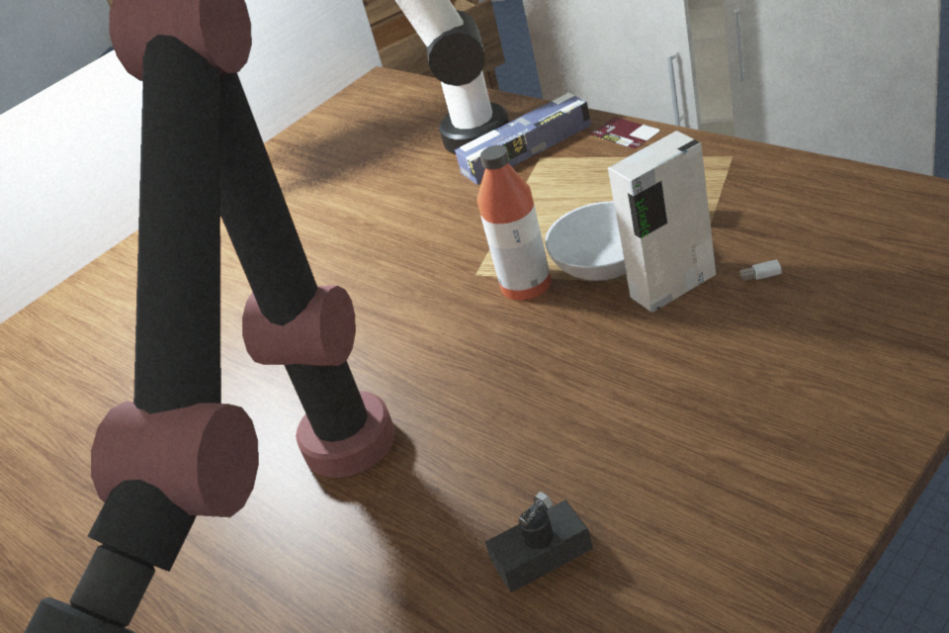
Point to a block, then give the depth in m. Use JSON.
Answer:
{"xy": [543, 561], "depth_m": 0.952}

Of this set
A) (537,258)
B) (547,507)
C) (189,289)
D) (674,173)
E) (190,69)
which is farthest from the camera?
(537,258)

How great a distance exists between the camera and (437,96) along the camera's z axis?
174.3 cm

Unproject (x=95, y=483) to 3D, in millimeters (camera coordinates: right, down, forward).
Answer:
(-253, 111, 722)

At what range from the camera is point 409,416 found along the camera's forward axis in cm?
116.5

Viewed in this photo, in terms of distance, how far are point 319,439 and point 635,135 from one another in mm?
669

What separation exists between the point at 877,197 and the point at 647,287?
0.320 meters

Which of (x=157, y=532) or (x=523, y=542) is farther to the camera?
(x=523, y=542)

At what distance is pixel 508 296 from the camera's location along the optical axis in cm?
128.5

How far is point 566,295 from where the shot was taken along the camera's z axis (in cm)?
126.7

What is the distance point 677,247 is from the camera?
118.0cm

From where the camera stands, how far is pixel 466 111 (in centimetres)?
154.4

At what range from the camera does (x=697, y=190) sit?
3.790 feet

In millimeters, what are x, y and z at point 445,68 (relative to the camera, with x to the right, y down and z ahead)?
(-40, -341, 1488)

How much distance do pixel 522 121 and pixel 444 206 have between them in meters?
0.175

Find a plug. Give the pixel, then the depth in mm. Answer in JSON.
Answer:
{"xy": [761, 270], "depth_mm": 1203}

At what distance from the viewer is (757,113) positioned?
248.5 centimetres

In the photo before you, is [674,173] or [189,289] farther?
[674,173]

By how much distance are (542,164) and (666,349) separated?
17.42 inches
